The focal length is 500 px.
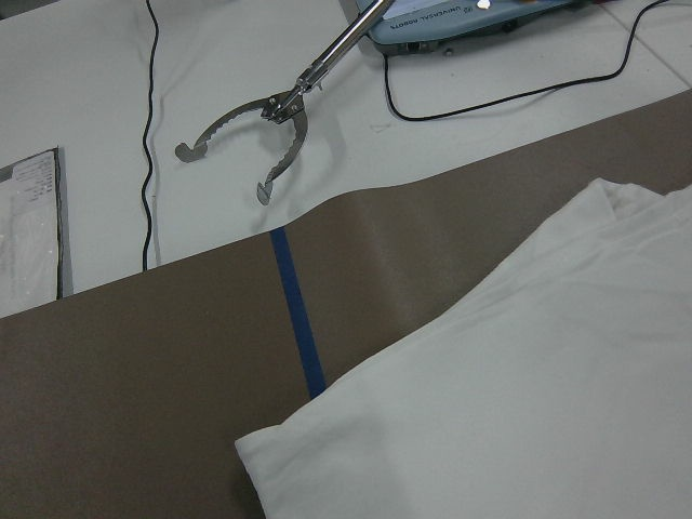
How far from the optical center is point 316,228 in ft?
1.086

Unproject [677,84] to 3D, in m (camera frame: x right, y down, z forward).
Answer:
(0.324, -0.174, 0.489)

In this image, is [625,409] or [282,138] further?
[282,138]

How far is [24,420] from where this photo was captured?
0.969 feet

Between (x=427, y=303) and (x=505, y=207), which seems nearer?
(x=427, y=303)

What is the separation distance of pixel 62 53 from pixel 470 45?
1.857 ft

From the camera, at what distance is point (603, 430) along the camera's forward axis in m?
0.237

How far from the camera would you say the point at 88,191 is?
54.7cm

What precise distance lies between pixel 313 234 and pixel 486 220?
11.0 centimetres

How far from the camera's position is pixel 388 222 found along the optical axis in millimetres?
324

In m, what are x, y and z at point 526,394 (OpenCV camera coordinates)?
(0.090, 0.066, 0.253)

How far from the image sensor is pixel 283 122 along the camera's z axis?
0.551m

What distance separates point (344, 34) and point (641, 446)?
0.481m

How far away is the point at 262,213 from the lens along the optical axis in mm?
488

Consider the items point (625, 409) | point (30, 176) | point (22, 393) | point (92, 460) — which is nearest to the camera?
point (625, 409)

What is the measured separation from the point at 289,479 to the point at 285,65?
0.502 m

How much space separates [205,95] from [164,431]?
0.446 metres

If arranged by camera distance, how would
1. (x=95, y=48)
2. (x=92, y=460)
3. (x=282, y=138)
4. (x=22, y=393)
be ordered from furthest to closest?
1. (x=95, y=48)
2. (x=282, y=138)
3. (x=22, y=393)
4. (x=92, y=460)

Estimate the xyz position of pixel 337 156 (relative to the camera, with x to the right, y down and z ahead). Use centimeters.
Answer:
(-0.9, -10.9, 51.4)

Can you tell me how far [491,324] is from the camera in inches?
10.85

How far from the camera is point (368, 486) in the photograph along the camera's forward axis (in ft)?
0.797

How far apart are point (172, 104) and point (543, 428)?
1.794ft

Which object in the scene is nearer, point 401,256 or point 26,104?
point 401,256
